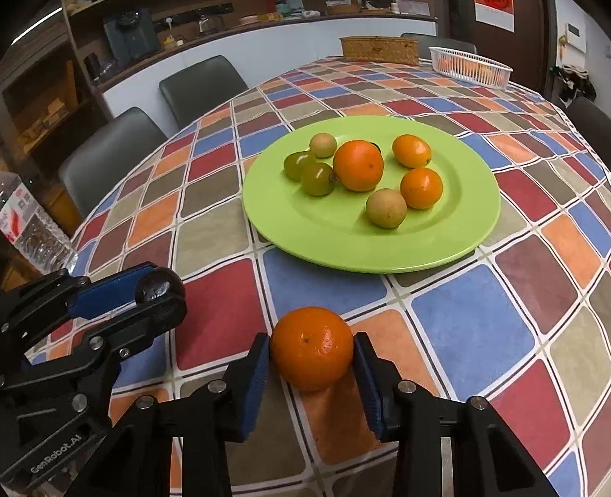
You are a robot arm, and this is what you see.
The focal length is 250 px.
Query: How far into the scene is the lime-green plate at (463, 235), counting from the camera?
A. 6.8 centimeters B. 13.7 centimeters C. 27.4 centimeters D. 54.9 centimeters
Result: B.
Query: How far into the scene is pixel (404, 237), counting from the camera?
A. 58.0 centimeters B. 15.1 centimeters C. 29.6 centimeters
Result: B.
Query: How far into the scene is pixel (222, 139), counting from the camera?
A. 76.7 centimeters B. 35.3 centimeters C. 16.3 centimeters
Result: B.
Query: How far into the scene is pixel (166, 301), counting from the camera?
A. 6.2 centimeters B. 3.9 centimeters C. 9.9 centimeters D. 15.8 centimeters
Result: C.
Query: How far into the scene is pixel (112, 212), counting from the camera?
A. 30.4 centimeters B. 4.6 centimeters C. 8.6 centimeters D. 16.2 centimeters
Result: A.
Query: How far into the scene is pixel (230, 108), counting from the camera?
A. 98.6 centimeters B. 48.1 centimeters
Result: B.
